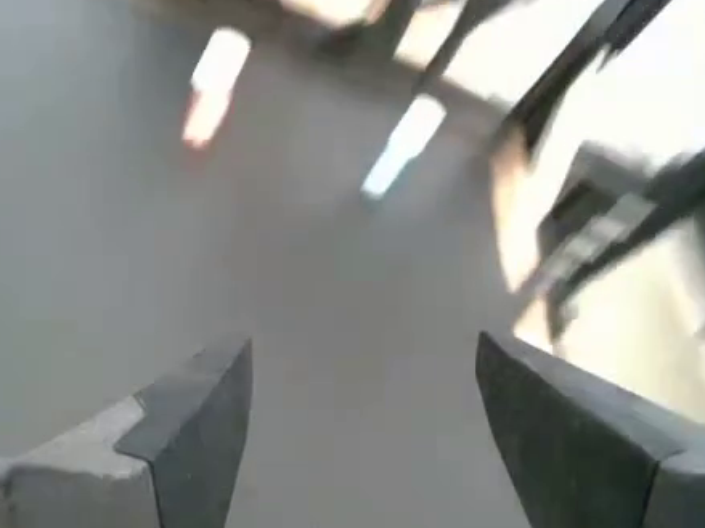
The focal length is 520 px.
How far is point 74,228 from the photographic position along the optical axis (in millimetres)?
299

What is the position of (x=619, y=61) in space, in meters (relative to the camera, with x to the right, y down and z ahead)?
(0.237, -0.181, 0.482)

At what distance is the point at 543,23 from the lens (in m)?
0.52

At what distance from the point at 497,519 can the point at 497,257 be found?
0.21m

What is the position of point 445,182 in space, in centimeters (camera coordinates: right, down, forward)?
(8.3, -7.4, 47.7)

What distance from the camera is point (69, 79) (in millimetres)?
357

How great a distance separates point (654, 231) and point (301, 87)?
0.46 m

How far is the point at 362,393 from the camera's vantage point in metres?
0.32

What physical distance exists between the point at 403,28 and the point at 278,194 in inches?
8.80

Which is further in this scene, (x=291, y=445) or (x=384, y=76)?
(x=384, y=76)

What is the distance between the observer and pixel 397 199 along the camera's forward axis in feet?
1.43

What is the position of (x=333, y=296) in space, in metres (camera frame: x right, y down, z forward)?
(-0.014, 0.022, 0.355)

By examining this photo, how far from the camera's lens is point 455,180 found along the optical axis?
0.48m

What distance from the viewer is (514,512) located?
32.3cm

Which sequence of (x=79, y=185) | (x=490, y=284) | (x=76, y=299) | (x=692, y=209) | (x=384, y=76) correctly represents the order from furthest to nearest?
(x=692, y=209)
(x=384, y=76)
(x=490, y=284)
(x=79, y=185)
(x=76, y=299)

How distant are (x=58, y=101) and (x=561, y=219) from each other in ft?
1.78

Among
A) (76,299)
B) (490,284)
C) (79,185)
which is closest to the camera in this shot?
(76,299)

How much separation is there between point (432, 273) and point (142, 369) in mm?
226

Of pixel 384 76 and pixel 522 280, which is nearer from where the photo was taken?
pixel 522 280

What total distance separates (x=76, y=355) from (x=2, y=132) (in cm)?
16.1

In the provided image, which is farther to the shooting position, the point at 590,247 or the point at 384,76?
the point at 590,247

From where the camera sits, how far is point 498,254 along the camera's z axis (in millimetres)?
452

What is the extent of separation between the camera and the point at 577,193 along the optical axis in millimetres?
610
